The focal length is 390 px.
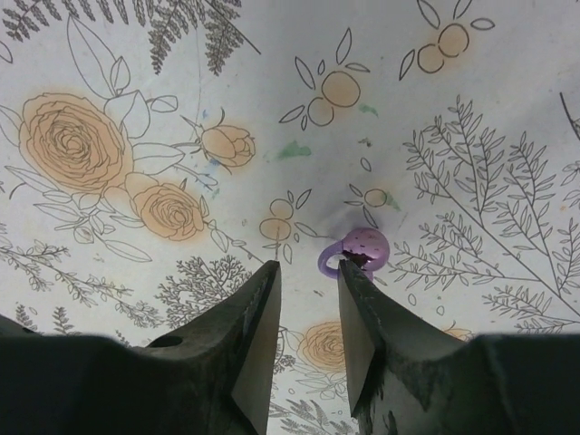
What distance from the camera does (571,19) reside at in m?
0.110

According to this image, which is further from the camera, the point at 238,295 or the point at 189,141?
the point at 189,141

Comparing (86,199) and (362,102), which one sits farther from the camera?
(86,199)

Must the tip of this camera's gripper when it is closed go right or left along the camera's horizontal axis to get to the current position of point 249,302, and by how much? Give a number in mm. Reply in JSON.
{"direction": "left", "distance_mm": 17}

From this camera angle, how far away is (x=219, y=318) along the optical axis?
90 mm

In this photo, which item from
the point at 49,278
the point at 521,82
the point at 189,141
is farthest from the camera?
the point at 49,278

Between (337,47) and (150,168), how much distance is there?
8.0cm

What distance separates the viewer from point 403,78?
0.406 feet

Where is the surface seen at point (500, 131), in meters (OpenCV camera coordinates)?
(0.072, -0.029, 0.130)

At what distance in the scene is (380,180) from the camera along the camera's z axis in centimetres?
14.4

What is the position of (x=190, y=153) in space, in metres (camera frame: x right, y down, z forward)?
(-0.036, -0.023, 0.145)

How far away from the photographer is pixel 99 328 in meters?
0.203

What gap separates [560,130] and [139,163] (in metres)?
0.150

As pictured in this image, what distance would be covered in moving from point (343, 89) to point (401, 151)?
30mm

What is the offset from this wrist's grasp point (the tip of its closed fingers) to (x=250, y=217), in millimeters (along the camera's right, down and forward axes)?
(-23, -20, 9)

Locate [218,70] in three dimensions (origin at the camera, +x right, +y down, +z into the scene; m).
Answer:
(-0.023, -0.048, 0.128)

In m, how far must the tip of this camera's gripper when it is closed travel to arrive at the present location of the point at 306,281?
0.027

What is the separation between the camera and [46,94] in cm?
13.7

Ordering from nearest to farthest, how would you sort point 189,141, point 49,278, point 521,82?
point 521,82 → point 189,141 → point 49,278

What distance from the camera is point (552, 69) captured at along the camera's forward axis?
0.118 metres

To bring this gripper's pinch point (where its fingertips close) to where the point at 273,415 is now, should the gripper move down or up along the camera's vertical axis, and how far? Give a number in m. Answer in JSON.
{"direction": "down", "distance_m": 0.100}

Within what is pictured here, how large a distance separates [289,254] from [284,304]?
0.030m

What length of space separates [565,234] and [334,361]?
12.3 centimetres

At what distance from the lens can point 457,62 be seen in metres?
0.120

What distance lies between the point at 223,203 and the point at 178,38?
0.060 metres

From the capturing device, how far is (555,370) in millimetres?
31
